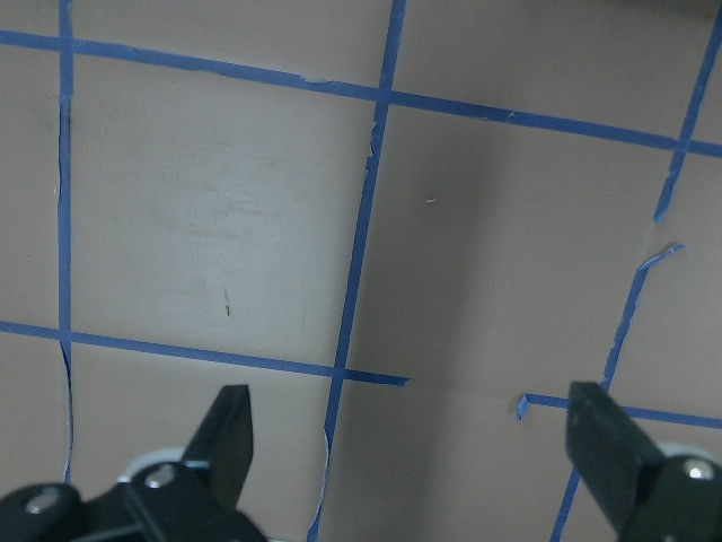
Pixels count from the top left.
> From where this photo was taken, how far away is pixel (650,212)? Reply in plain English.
The z-distance from the camera to pixel (650,212) is 42.9 cm.
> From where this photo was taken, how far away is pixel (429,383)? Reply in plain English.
The z-distance from the camera to pixel (429,383) is 47.0 cm.
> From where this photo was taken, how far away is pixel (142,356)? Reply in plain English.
The z-distance from the camera to pixel (142,356) is 45.8 cm.
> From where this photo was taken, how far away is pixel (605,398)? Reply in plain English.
The z-distance from the camera to pixel (605,398) is 13.1 cm.
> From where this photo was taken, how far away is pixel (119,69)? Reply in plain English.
The z-distance from the camera to pixel (119,69) is 39.2 cm.
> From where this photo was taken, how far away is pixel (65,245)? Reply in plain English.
The z-distance from the camera to pixel (65,245) is 42.9 cm.
